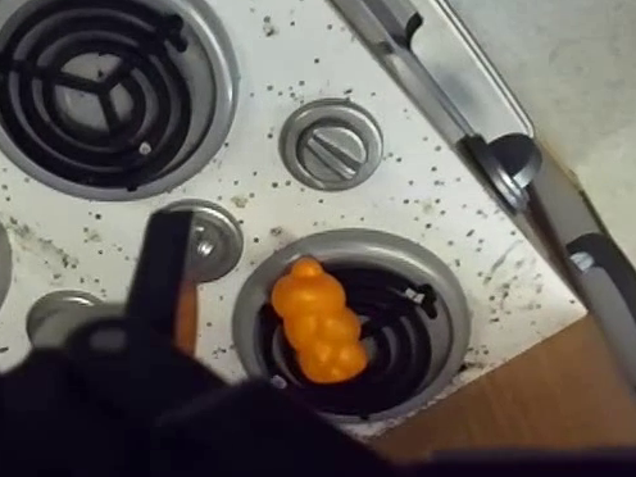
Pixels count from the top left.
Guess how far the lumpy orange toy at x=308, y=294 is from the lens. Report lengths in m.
0.499 m
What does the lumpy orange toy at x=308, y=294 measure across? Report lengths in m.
0.036 m
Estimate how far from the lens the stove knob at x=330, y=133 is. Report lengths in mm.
490 mm
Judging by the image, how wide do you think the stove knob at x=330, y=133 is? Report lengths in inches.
2.0 in
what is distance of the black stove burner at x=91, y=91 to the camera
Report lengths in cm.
48.0 cm
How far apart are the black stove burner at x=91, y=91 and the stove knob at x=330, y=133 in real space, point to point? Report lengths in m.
0.124 m
